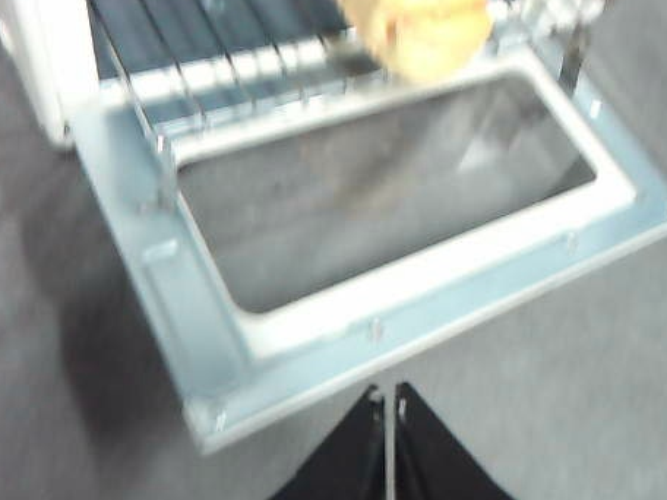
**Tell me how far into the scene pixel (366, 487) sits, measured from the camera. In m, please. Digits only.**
0.084

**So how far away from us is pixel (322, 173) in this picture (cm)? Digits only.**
38.2

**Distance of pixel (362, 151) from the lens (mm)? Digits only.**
395

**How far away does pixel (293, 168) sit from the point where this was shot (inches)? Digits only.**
14.9

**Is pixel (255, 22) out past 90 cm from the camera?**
nope

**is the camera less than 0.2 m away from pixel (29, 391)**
nope

